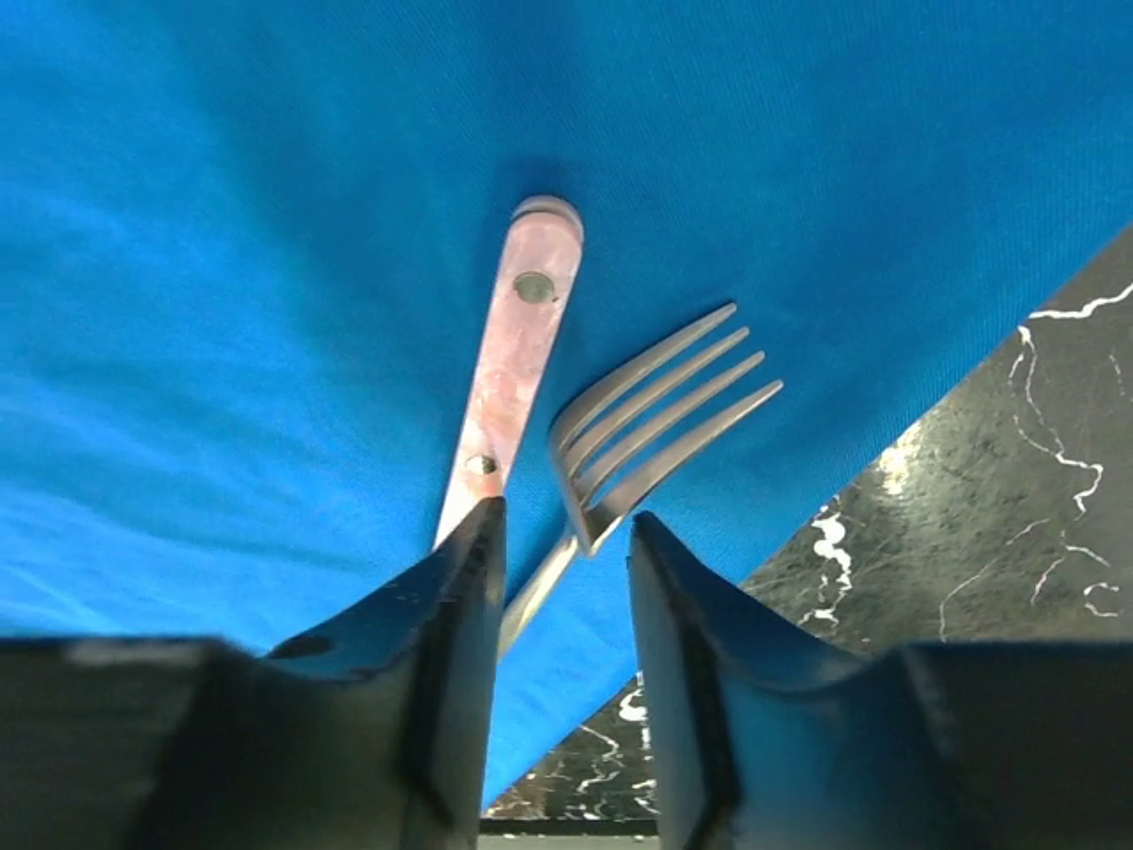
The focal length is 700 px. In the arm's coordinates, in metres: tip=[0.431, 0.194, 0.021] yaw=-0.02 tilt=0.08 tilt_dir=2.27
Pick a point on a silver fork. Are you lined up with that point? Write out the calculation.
Silver fork: at (585, 468)
Going straight down, the gripper lands at: (567, 492)
Offset right in the image ≈ 0.005 m
Offset up in the image ≈ 0.019 m
Image right, in the arm's axes = (cos(yaw), sin(yaw)) = (cos(-0.02), sin(-0.02)) = (1.000, -0.020)
Image up, in the arm's axes = (-sin(yaw), cos(yaw)) = (0.020, 1.000)
Move = offset right × image right + offset up × image up = 0.005 × (1.000, -0.020) + 0.019 × (0.020, 1.000) = (0.005, 0.019) m
New position = tip + move = (0.431, 0.194) + (0.005, 0.019) = (0.436, 0.213) m
Length of the move = √(0.005² + 0.019²) = 0.01965 m
Lined up (within 0.02 m)? 0.01965 < 0.02, so yes
